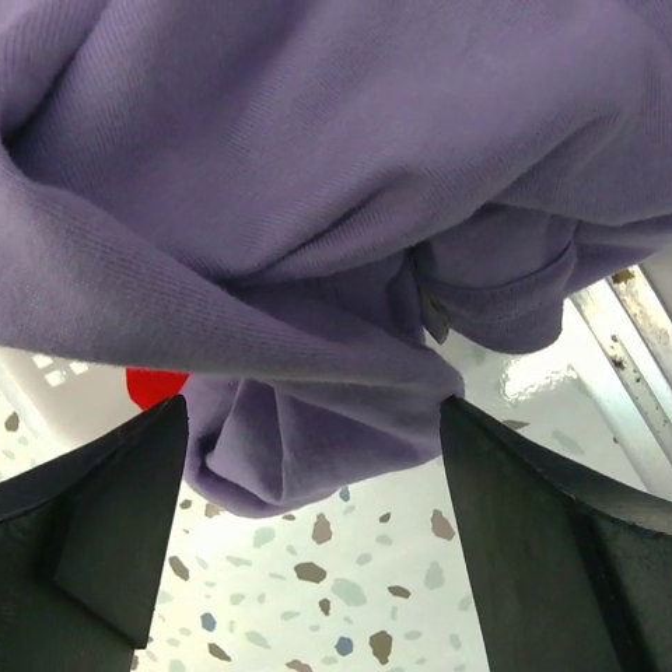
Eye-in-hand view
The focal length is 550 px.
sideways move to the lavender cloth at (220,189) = 0.6 inches left
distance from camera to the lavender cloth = 3.6 inches
